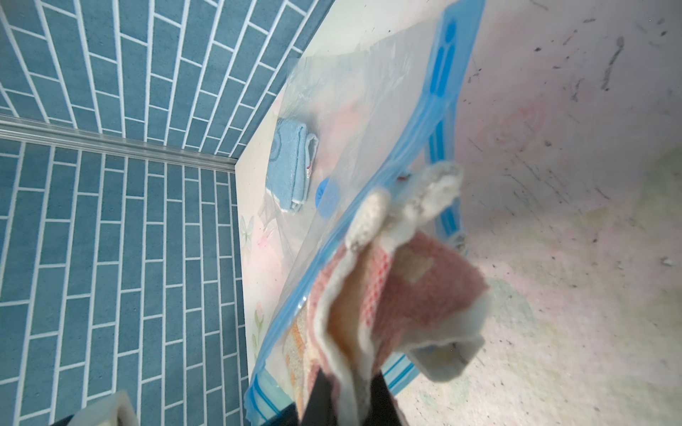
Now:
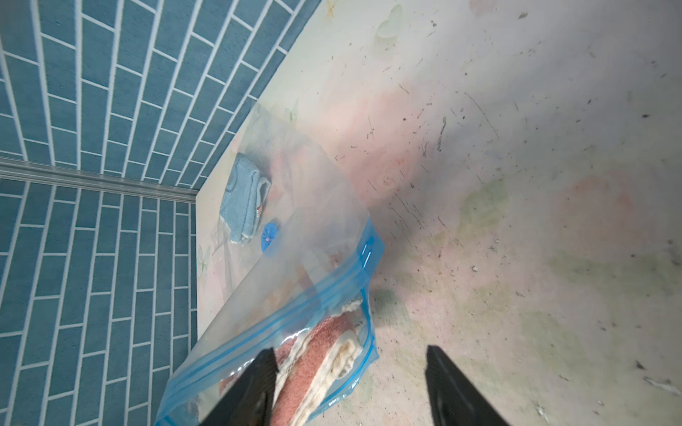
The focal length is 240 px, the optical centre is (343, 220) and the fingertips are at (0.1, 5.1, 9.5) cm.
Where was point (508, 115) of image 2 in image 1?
out of view
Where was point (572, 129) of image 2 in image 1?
out of view
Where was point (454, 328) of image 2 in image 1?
[617, 339]
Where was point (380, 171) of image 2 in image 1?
[491, 125]
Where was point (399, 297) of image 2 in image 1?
[517, 290]
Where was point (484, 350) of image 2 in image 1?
[676, 375]
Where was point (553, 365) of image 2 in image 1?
out of view
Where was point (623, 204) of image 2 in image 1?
out of view
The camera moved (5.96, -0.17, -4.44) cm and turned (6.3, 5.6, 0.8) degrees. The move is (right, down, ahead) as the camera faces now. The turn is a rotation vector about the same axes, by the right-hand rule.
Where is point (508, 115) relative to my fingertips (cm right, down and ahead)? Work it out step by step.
In image 1: out of view, so can't triangulate
Estimated depth ≈ 18.1 cm
Right of the camera ≈ 12.4 cm
Down from the camera ≈ -7.4 cm
Offset = (right, down, depth) − fingertips = (12.4, -7.4, 18.1) − (0.1, 5.1, 9.5) = (12.3, -12.5, 8.6) cm
Between the fingers? no
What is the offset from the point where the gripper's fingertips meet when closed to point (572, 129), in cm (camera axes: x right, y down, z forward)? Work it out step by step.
In image 1: out of view, so can't triangulate
Estimated depth ≈ 15.5 cm
Right of the camera ≈ 14.8 cm
Down from the camera ≈ -5.6 cm
Offset = (right, down, depth) − fingertips = (14.8, -5.6, 15.5) − (0.1, 5.1, 9.5) = (14.7, -10.7, 6.0) cm
Between the fingers? no
